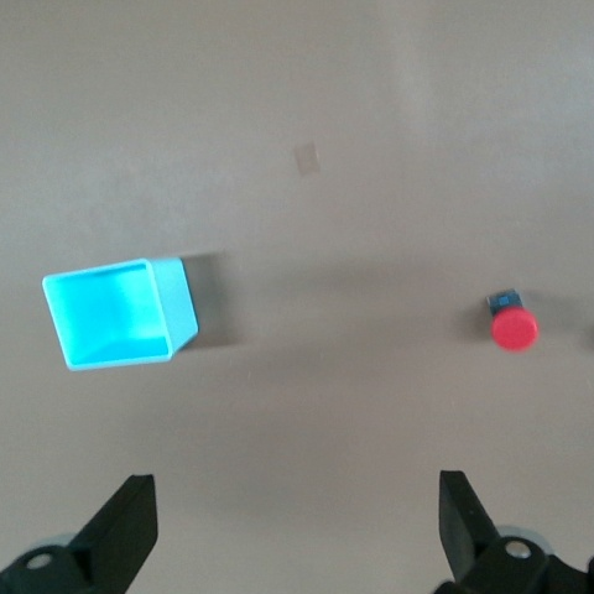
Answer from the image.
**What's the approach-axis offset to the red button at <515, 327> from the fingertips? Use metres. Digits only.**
0.242

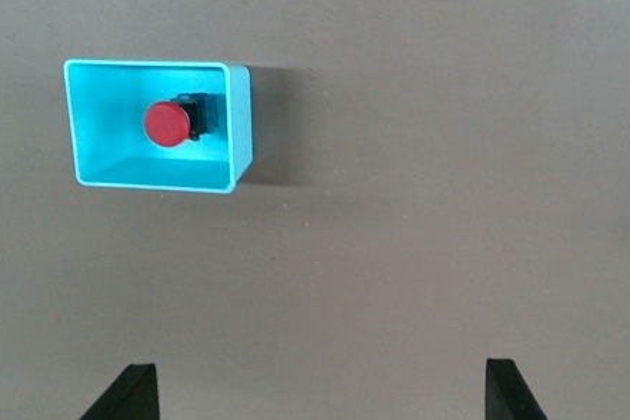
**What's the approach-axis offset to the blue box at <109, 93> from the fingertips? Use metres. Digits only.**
0.350

